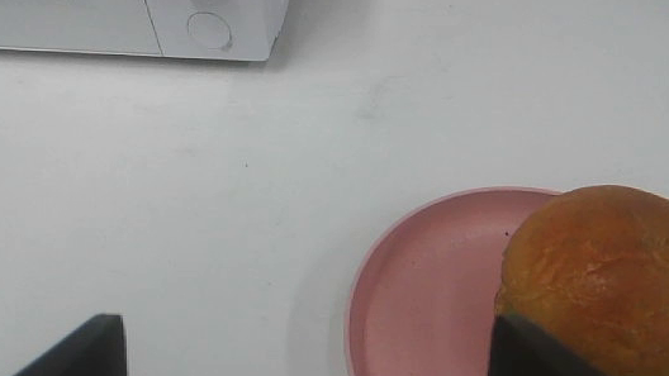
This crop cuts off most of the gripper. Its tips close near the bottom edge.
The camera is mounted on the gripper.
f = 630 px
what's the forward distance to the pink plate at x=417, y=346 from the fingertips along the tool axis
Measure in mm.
210 mm.
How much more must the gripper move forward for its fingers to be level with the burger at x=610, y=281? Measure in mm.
148 mm.
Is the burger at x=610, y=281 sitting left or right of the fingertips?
Right.
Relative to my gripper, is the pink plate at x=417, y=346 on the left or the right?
Right.
